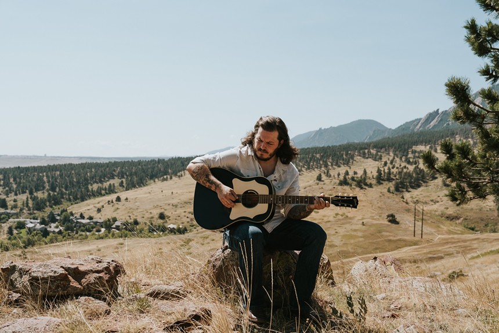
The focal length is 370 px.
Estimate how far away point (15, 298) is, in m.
3.69
